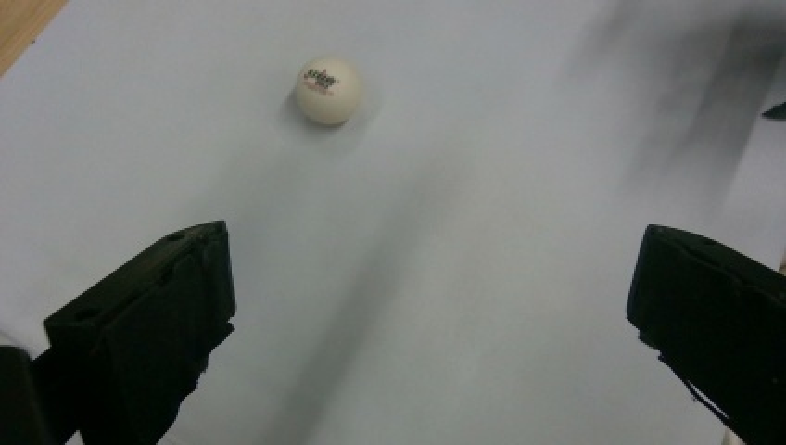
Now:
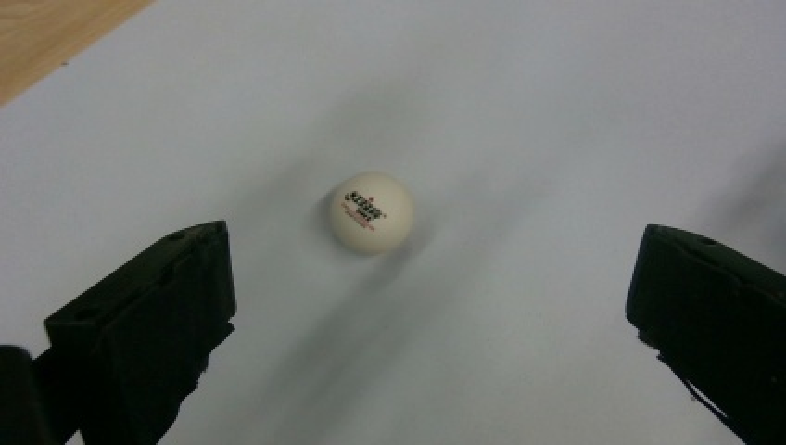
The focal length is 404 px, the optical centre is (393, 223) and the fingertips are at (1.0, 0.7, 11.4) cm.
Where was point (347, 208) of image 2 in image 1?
[308, 84]
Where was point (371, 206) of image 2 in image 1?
[326, 76]
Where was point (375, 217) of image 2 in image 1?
[331, 84]
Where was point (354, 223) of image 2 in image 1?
[316, 93]
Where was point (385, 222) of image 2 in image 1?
[340, 87]
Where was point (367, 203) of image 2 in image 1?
[322, 74]
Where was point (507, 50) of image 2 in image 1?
out of view
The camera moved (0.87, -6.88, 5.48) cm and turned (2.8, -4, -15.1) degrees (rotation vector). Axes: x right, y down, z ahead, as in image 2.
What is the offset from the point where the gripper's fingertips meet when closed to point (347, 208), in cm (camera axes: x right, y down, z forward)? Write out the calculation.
Match in image 1: (308, 84)
Lens distortion: small
Corrected for the turn = (308, 84) rotated by (-2.8, 4, 15.1) degrees = (373, 94)
Disparity in y = 94 − 208 = -114 px
Pixels from centre = 94 − 223 = -129 px
Depth = (focal length × move down − pixels from centre × move ahead) / disparity = (404 × (-6.88) − (-129) × 5.48) / (-114) = (-2779.52 − (-706.92)) / (-114) = -2072.6 / (-114) = 18.2 cm
Right of the camera = (x − centre x) × depth / focal length = (347 − 393) × 18.2 / 404 = -2.1 cm
Down from the camera = (y − centre y) × depth / focal length = (208 − 223) × 18.2 / 404 = -0.7 cm
Offset = (right, down, depth) − fingertips = (-2.1, -0.7, 18.2) − (1.0, 0.7, 11.4) = (-3.1, -1.4, 6.8) cm
If I closed now, would that point be between the fingertips? no
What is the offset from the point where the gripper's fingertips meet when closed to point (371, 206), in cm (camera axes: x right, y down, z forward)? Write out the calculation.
Match in image 1: (326, 76)
Lens distortion: small
Corrected for the turn = (326, 76) rotated by (-2.8, 4, 15.1) degrees = (392, 90)
Disparity in y = 90 − 206 = -116 px
Pixels from centre = 90 − 223 = -133 px
Depth = (focal length × move down − pixels from centre × move ahead) / disparity = (404 × (-6.88) − (-133) × 5.48) / (-116) = (-2779.52 − (-728.84)) / (-116) = -2050.68 / (-116) = 17.7 cm
Right of the camera = (x − centre x) × depth / focal length = (371 − 393) × 17.7 / 404 = -1.0 cm
Down from the camera = (y − centre y) × depth / focal length = (206 − 223) × 17.7 / 404 = -0.7 cm
Offset = (right, down, depth) − fingertips = (-1.0, -0.7, 17.7) − (1.0, 0.7, 11.4) = (-2.0, -1.4, 6.3) cm
If I closed now, would that point be between the fingertips? no
